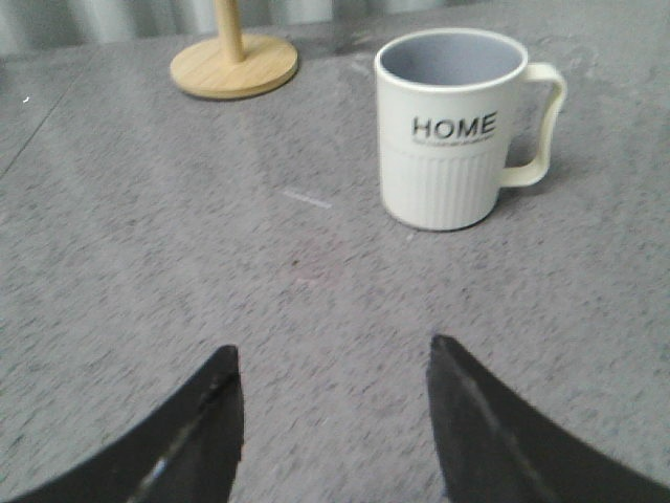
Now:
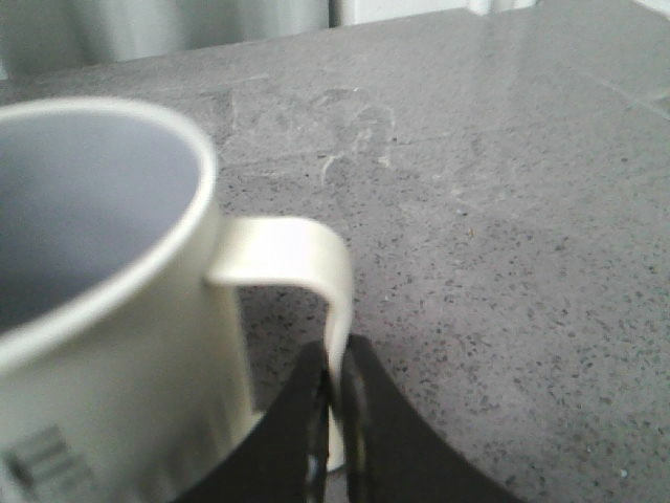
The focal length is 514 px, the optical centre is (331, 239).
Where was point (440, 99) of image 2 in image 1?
[630, 44]
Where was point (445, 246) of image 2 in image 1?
[624, 116]
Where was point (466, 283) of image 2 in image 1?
[634, 131]
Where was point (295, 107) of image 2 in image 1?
[528, 43]
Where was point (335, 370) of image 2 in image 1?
moved
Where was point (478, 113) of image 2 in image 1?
[657, 54]
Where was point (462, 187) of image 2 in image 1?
[639, 90]
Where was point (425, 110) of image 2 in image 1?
[619, 50]
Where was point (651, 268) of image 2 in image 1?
out of view
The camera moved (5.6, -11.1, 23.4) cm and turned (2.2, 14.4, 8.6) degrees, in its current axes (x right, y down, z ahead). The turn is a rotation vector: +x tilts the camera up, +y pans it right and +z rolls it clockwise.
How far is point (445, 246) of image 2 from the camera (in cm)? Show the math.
Same point in image 1: (624, 116)
Lens distortion: small
With the camera's turn undone = (624, 116) rotated by (-2.2, -14.4, -8.6) degrees = (453, 118)
Parallax in y = 118 - 246 = -128 px
Pixels from centre = 118 - 239 = -121 px
Depth = (focal length * move down - pixels from centre * move ahead) / parallax = (514 * (-11.1) - (-121) * 23.4) / (-128) = (-5705.4 - (-2831.4)) / (-128) = -2874 / (-128) = 22.5 cm
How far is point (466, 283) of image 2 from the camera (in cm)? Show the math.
Same point in image 1: (634, 131)
Lens distortion: small
With the camera's turn undone = (634, 131) rotated by (-2.2, -14.4, -8.6) degrees = (463, 131)
Parallax in y = 131 - 283 = -152 px
Pixels from centre = 131 - 239 = -108 px
Depth = (focal length * move down - pixels from centre * move ahead) / parallax = (514 * (-11.1) - (-108) * 23.4) / (-152) = (-5705.4 - (-2527.2)) / (-152) = -3178.2 / (-152) = 20.9 cm
